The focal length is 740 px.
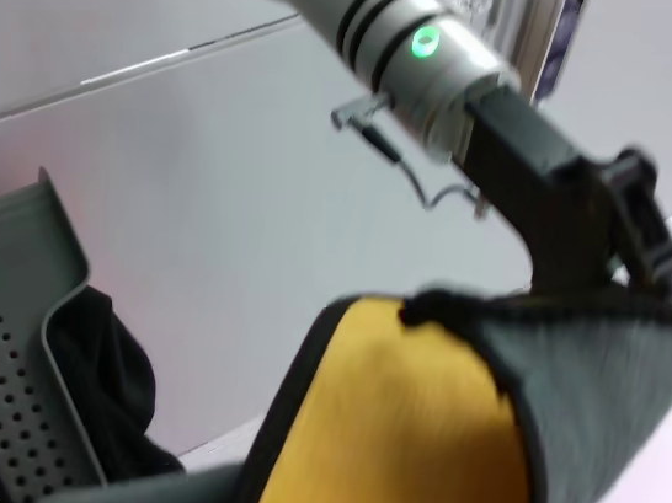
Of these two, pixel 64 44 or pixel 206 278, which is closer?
pixel 64 44

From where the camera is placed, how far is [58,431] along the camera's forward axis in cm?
37.4

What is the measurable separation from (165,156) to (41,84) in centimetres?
11.0

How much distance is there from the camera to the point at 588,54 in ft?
2.571

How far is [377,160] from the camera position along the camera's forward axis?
0.712 m

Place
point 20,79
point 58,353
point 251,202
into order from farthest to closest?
point 251,202, point 20,79, point 58,353

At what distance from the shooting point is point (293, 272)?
72.9cm

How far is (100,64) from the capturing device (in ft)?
1.760

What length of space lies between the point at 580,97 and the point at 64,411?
63.9 centimetres

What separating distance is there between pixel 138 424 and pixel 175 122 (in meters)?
0.257

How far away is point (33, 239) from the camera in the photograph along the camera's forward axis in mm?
385

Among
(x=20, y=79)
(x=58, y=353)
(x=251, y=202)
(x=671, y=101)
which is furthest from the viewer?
(x=671, y=101)

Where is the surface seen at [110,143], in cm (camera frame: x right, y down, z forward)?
(-17.2, -8.3, 56.9)

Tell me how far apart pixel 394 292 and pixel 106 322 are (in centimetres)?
45.0

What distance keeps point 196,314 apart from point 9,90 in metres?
0.264

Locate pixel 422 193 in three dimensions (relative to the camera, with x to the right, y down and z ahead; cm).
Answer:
(8.8, -5.9, 75.3)

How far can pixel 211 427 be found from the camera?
77.7 centimetres

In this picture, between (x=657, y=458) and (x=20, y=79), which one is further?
(x=657, y=458)

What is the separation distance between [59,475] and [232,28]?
355mm

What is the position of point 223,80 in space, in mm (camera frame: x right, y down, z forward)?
(-89, -136, 593)

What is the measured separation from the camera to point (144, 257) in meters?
0.637

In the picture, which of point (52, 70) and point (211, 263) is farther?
point (211, 263)

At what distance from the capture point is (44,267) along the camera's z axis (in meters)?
0.383
